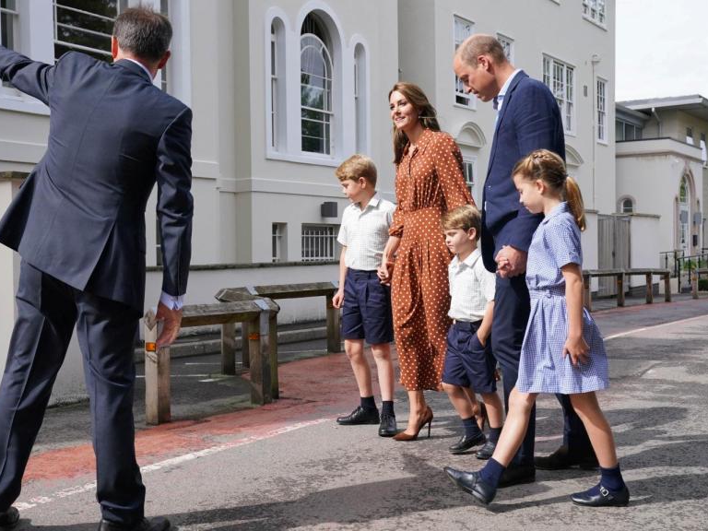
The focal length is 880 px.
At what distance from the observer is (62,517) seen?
3932mm

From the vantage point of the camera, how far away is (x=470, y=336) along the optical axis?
4.94 meters

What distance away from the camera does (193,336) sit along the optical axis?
11672 mm

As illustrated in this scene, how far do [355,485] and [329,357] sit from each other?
583cm

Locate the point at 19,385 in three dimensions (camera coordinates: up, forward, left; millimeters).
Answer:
(-492, 3548, 1367)

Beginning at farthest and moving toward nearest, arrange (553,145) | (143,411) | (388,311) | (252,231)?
(252,231) > (143,411) > (388,311) > (553,145)

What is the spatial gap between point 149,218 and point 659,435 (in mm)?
9364

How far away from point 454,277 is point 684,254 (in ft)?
117

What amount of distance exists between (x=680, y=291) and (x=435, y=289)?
25.4 meters

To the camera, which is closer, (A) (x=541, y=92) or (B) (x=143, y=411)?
(A) (x=541, y=92)

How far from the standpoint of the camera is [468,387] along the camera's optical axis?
5036mm

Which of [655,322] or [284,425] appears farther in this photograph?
[655,322]

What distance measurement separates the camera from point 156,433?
19.6ft

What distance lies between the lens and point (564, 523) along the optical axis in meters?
3.83

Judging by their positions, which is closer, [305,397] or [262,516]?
[262,516]

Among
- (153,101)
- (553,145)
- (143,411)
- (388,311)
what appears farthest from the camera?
(143,411)

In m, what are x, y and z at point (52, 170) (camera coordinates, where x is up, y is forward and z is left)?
(0.39, 3.56, 1.24)

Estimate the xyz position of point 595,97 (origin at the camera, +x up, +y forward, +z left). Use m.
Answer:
(5.58, 29.31, -8.03)

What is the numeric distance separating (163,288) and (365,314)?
235cm

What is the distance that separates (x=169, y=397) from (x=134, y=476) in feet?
9.56

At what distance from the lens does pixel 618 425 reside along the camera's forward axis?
5.95m

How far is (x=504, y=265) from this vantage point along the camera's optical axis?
4.29 metres

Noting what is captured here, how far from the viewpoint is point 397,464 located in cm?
487
